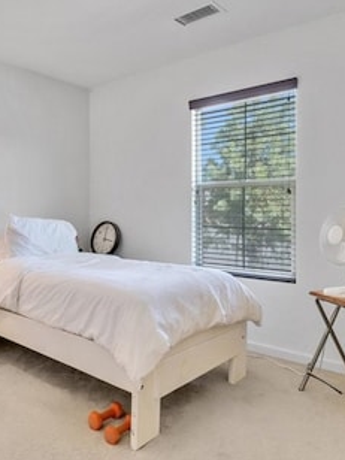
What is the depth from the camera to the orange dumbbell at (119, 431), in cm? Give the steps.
Opposite edges: (104, 439), (131, 423)
True span across the view ≈ 14.8 cm
Span in the image = √((131 - 104)² + (439 - 423)²) = 31 px
Focal length ≈ 400 px
Distance = focal length · true span / span in the image = 400 · 14.8 / 31 = 191.0 cm
